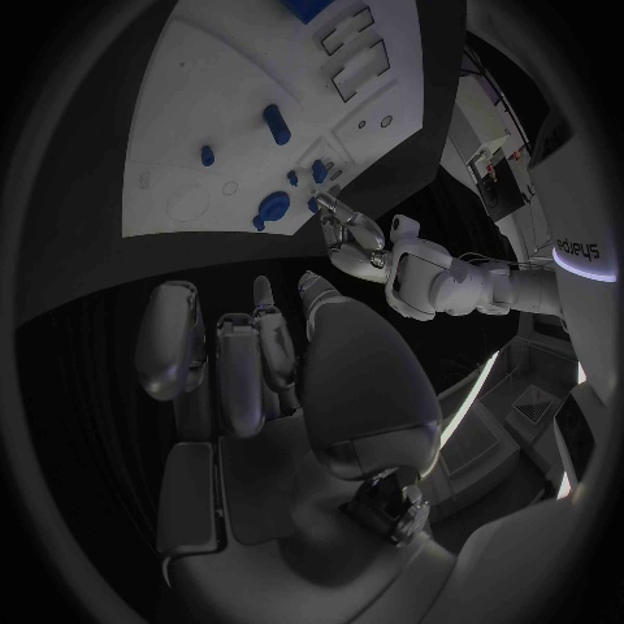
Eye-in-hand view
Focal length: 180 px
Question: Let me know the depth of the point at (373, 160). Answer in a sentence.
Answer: The depth is 29.6 centimeters.

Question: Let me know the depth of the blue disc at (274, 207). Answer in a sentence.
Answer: The depth is 29.1 centimeters.

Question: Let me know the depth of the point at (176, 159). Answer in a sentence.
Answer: The depth is 11.8 centimeters.

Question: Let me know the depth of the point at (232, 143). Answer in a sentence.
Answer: The depth is 14.2 centimeters.

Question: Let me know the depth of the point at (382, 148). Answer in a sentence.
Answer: The depth is 26.6 centimeters.

